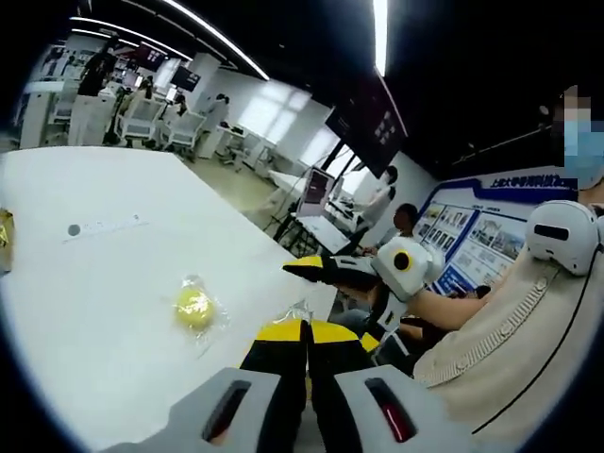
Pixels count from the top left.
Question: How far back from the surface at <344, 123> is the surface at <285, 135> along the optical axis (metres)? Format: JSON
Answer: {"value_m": 3.96}

